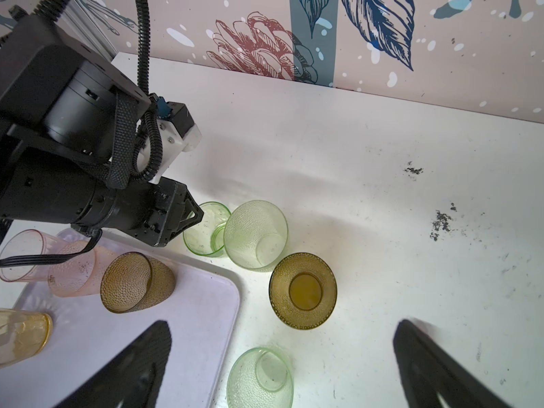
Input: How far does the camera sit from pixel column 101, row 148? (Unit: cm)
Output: Around 16.6cm.
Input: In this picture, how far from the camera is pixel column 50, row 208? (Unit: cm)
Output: Estimated at 17.2cm.
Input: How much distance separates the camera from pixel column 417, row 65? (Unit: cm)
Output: It's 38.7cm away.
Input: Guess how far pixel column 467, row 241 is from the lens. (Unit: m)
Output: It's roughly 0.327m from the lens.
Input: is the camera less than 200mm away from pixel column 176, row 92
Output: Nope.
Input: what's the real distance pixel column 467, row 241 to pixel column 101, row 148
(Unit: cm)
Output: Looks like 45.0cm.
